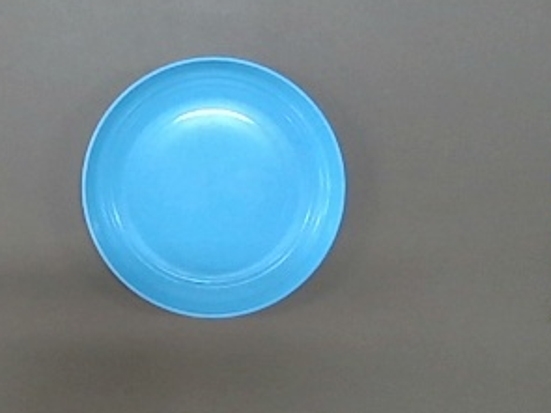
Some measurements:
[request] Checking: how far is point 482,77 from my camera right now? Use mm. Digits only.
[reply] 588
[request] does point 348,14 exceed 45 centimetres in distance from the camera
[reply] Yes.
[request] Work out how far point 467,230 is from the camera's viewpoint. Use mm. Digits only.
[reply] 602
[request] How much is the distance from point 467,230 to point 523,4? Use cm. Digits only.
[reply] 18.1
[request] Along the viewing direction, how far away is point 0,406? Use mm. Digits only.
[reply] 565
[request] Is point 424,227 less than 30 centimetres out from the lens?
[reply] No.
